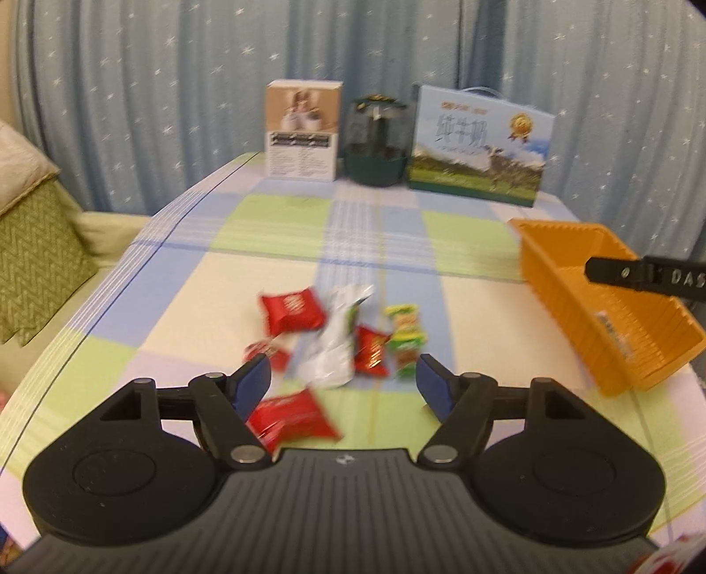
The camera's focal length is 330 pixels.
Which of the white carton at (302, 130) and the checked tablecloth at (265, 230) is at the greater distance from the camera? The white carton
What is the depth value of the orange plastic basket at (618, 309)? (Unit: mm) 352 millimeters
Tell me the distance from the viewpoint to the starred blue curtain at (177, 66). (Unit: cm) 66.0 centimeters
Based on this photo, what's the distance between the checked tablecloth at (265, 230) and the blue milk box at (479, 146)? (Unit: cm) 41.7 centimeters
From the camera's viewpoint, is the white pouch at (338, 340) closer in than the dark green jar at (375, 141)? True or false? True
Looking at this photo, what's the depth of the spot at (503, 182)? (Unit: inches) 22.8 inches
